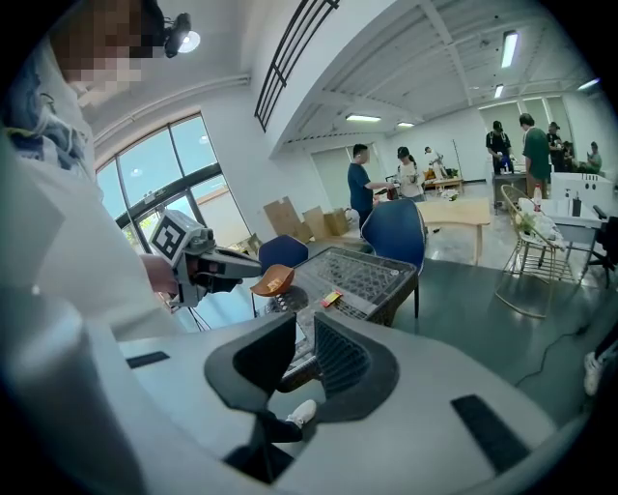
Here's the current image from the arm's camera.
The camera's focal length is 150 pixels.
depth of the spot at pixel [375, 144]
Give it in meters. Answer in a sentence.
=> The spot at pixel [375, 144] appears at a camera distance of 5.01 m.
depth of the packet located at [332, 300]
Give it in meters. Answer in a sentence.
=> The packet located at [332, 300] appears at a camera distance of 0.51 m.
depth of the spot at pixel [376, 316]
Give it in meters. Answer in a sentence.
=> The spot at pixel [376, 316] appears at a camera distance of 0.39 m.
